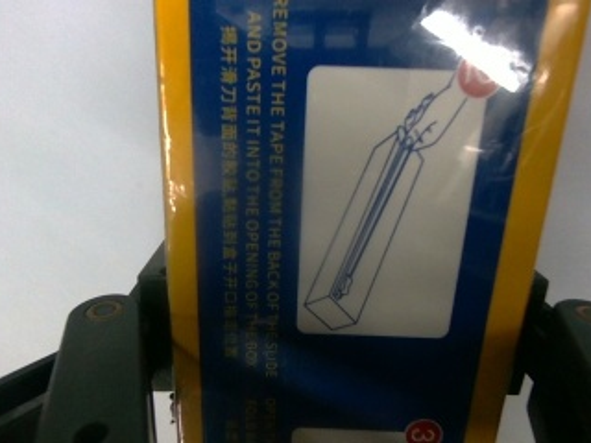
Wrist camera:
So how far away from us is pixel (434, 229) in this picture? 6.8 centimetres
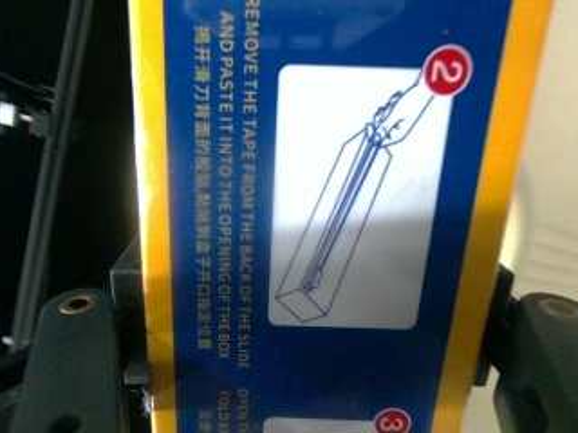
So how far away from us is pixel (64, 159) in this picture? 80.7 centimetres
